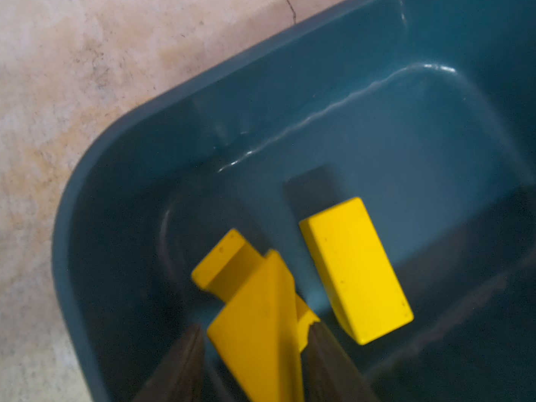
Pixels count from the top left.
In a left-right flipped copy of this picture, which side would the notched yellow block at pixel x=224, y=266 be on relative to the yellow brick at pixel x=355, y=270, left or right?
right
If the notched yellow block at pixel x=224, y=266 is struck on the side facing toward the yellow brick at pixel x=355, y=270, which way does it get knocked from the camera's view, left or right?
left
Which image direction, right or left, takes a centred tool away from the dark blue bin at pixel x=161, y=101?
right
